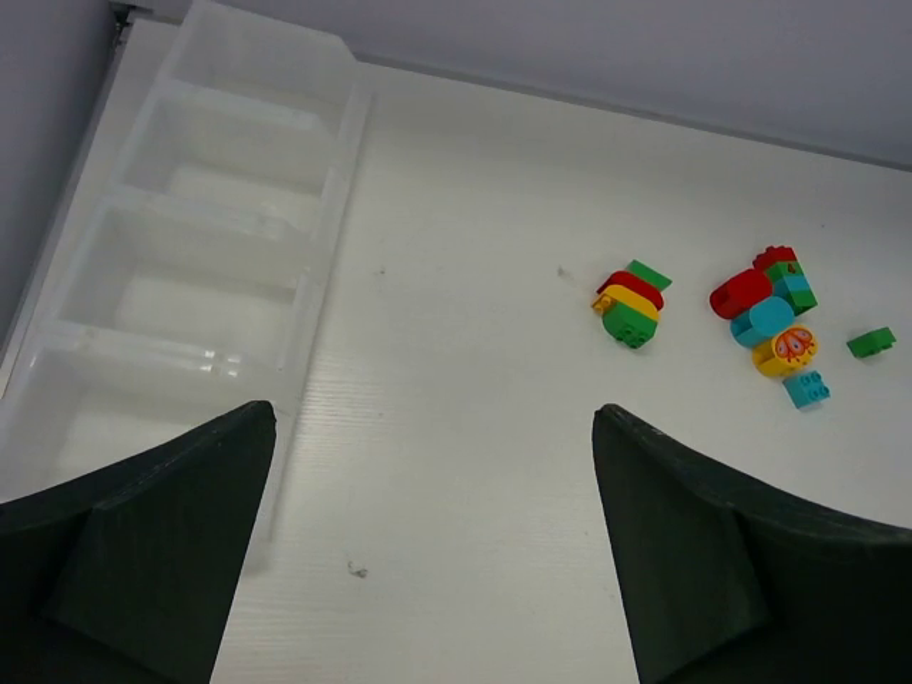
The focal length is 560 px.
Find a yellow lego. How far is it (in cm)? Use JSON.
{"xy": [784, 355], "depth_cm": 57.3}
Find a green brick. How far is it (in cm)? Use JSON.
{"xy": [624, 324], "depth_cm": 54.9}
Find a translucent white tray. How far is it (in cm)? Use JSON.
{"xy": [181, 314], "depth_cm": 48.2}
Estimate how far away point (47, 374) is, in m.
0.383
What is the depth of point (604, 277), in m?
0.601
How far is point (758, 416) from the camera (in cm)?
57.5
